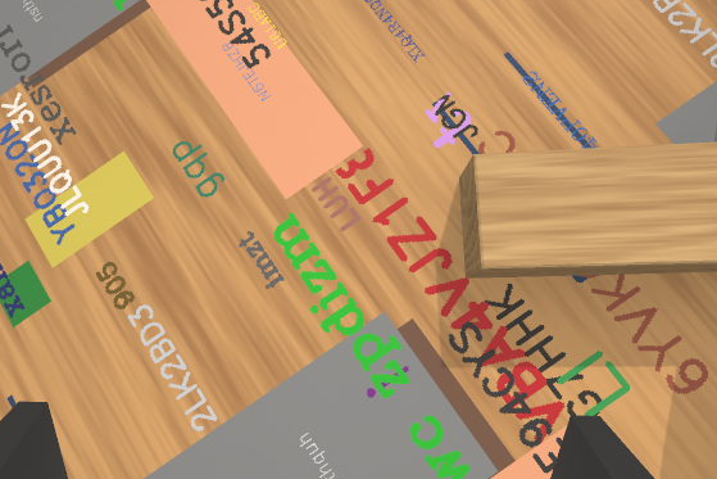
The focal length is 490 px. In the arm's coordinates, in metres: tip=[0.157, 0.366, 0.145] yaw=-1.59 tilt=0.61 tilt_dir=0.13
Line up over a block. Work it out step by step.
Block: at (624, 211)
Going straight down, the gripper lands at: (330, 406)
Offset right in the picture ~ 0.078 m
Offset up in the picture ~ 0.055 m
Picture right, in the arm's axes = (cos(yaw), sin(yaw)) = (cos(-1.59), sin(-1.59)) = (-0.019, -1.000)
Picture up, in the arm's axes = (-sin(yaw), cos(yaw)) = (1.000, -0.019)
Move = offset right * picture right + offset up * picture up = 0.078 * (-0.019, -1.000) + 0.055 * (1.000, -0.019) = (0.054, -0.079) m
Goal = tip + move = (0.157, 0.366) + (0.054, -0.079) = (0.211, 0.287) m
Length of the move = sqrt(0.054**2 + (-0.079)**2) = 0.096 m
Lined up before moving (within 0.02 m)? 0.096 >= 0.02, so no
